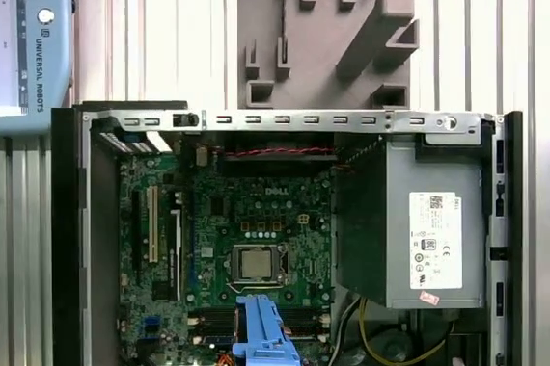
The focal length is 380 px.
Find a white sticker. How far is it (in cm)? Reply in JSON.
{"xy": [435, 212], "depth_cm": 30.4}
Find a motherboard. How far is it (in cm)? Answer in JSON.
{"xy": [209, 238], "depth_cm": 44.1}
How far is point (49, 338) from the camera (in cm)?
45.7
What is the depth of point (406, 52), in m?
0.424
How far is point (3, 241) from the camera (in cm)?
45.3
